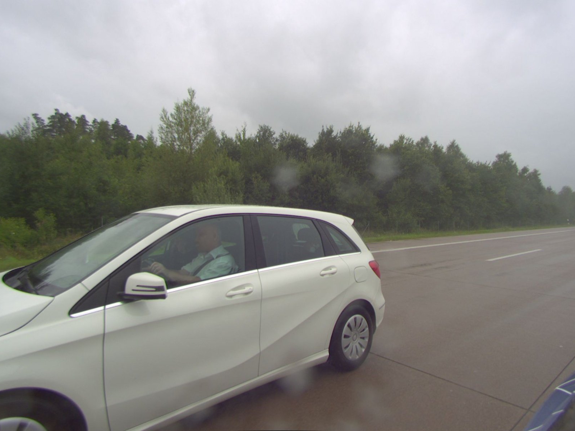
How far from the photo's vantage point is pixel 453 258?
38.7ft

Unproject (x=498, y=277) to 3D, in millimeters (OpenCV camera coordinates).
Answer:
(4877, 1370, 8340)

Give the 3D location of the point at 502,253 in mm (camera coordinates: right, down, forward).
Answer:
(8078, 1360, 13578)

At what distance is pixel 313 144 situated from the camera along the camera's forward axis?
5093 cm

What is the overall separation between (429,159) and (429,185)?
4602 mm

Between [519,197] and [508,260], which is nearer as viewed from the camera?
[508,260]

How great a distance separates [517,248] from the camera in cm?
1569

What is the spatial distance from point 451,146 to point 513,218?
2122 centimetres

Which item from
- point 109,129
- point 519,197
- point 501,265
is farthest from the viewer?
point 519,197

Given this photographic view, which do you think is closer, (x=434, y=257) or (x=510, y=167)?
(x=434, y=257)

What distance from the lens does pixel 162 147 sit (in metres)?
25.1

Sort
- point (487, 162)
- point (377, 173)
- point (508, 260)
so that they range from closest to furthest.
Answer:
point (508, 260) < point (377, 173) < point (487, 162)

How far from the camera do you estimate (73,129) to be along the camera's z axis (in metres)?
21.5

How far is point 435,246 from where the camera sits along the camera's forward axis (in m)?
15.9

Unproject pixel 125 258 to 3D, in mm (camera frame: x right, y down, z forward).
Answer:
(-1595, 408, 3483)

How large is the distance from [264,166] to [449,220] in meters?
35.7

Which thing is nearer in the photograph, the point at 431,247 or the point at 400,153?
the point at 431,247

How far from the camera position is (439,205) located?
50258 mm

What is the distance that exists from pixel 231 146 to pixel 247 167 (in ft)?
62.1

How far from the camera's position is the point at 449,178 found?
186 ft

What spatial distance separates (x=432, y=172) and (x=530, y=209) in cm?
3944

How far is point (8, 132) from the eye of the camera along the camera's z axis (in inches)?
776

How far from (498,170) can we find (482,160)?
3734 millimetres
